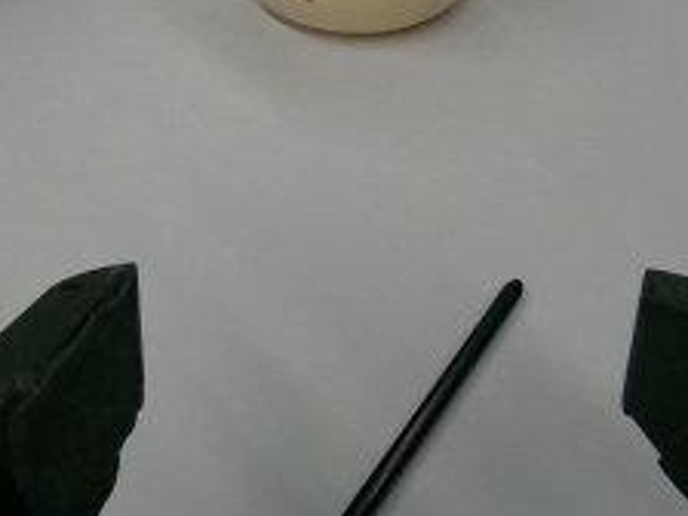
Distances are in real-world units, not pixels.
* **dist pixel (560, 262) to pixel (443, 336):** 1.8 inches
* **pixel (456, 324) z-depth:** 7.5 inches
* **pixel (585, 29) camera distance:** 11.1 inches
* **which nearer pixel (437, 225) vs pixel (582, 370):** Pixel (582, 370)
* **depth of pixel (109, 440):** 3.2 inches
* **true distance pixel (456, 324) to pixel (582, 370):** 1.4 inches
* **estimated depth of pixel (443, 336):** 7.4 inches
